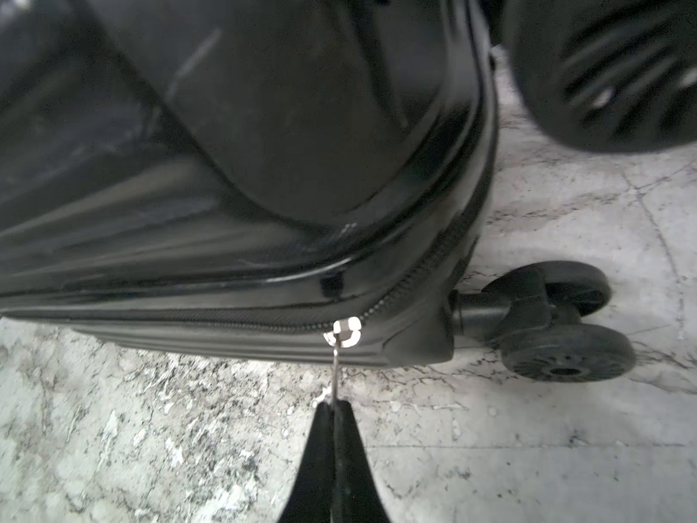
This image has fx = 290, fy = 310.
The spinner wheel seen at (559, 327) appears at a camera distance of 13cm.
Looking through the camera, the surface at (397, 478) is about 17cm away.
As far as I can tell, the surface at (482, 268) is 22cm from the camera.
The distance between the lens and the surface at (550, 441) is 16cm.
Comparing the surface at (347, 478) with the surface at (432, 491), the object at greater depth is the surface at (432, 491).
